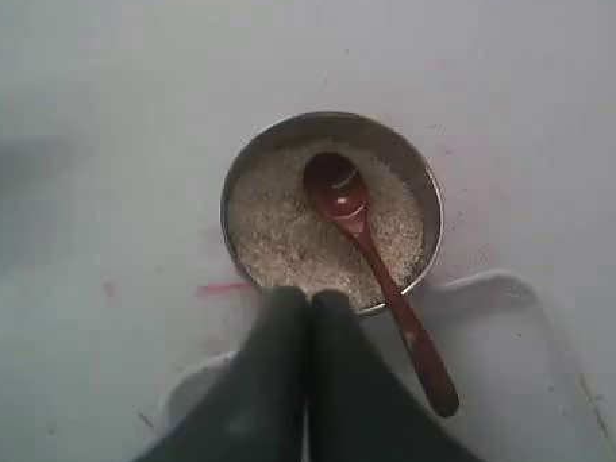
So how far away from us is the spot at pixel <516, 358> in this picture (mm)?
Answer: about 446 mm
Camera distance of the spot at pixel <191, 337> (mm)?
Answer: about 445 mm
The spot at pixel <134, 288> further away than the spot at pixel <357, 347>?
Answer: yes
Range to the spot at pixel <230, 177> (mm)?
Answer: about 414 mm
Between the spot at pixel <391, 219> and the spot at pixel <168, 312>, how far is it (mm)?
Answer: about 160 mm
